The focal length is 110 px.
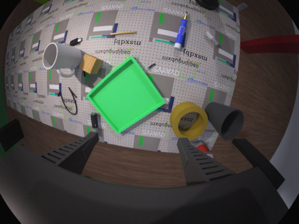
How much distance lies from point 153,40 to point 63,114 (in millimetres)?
407

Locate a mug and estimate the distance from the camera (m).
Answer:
(62,58), 0.175 m

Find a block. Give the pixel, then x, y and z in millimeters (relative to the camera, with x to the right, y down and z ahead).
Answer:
(90, 63), at (-149, -122, 221)

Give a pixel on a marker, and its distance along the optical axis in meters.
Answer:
(181,32), 0.215 meters

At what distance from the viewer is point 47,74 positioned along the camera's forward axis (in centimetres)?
25.8

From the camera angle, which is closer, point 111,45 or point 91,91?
point 111,45

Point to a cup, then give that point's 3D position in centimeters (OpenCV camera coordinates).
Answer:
(230, 122), at (23.8, 3.2, 24.9)

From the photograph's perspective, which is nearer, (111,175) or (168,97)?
(168,97)

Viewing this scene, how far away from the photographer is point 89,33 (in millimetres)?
223

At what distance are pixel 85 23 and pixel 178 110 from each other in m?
0.400

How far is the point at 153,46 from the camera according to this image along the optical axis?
24.7cm

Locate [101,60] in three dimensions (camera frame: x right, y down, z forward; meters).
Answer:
(-0.132, -0.140, 0.246)

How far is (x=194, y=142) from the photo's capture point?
1.138ft

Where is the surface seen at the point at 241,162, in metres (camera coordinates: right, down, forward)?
(1.827, 1.009, 1.367)

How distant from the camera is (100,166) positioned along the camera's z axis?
51.22 inches

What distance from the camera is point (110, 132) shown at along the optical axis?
1.101 feet

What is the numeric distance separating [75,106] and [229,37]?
1.906 ft

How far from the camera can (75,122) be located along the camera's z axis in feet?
1.067

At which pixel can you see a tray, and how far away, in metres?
(125, 95), 0.291 metres

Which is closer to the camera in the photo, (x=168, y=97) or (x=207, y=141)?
(x=168, y=97)

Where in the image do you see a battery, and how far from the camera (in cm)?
[94,122], 30.2 cm

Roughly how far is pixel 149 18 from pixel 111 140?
40.9 cm

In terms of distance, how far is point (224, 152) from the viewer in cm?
122.2
